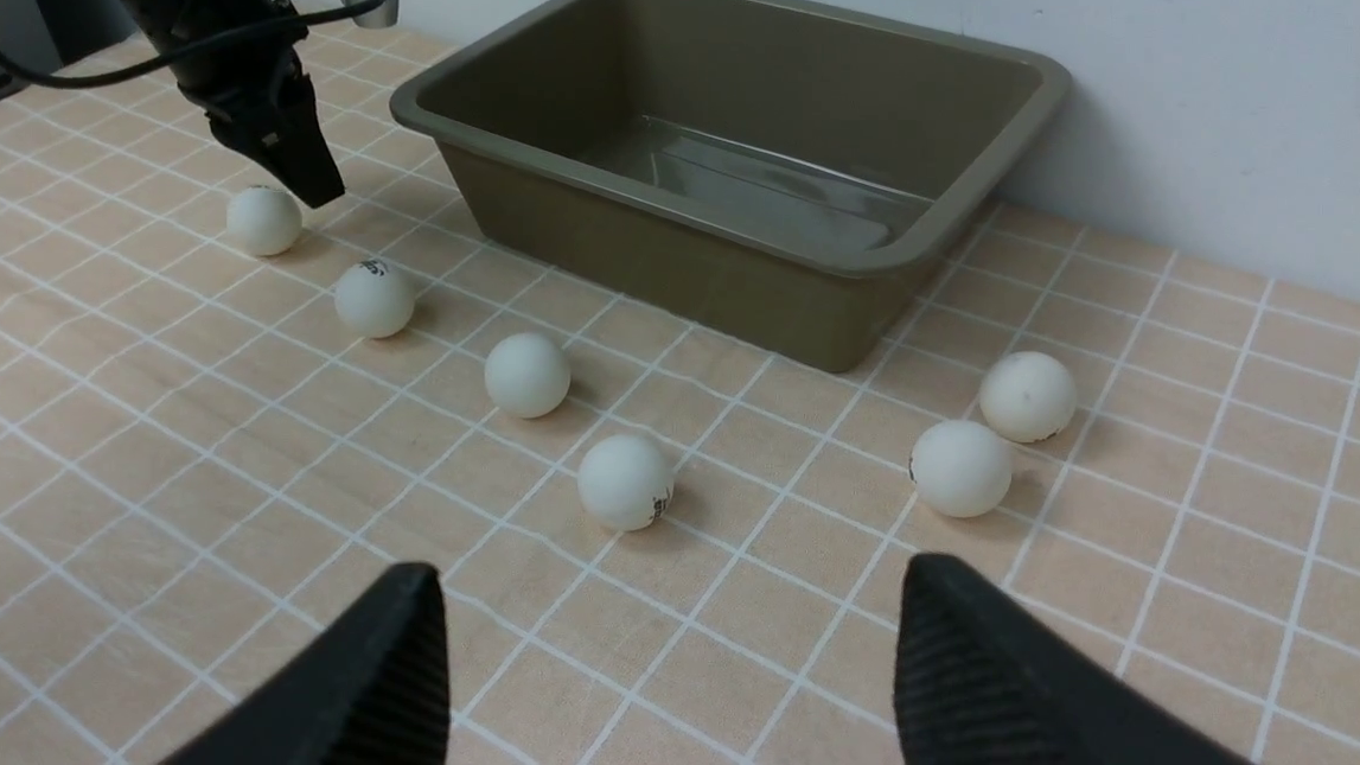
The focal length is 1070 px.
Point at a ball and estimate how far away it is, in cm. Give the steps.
Location: (958, 460)
Edge pixels: (908, 469), (1011, 469)
Apparent size = 1011 - 908 = 103 px
Physical size ≈ 4.0 cm
Distance from the camera = focal length · physical size / apparent size = 1070 · 4.0 / 103 = 41.6 cm
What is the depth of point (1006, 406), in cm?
46.0
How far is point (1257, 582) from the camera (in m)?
0.417
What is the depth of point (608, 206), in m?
0.513
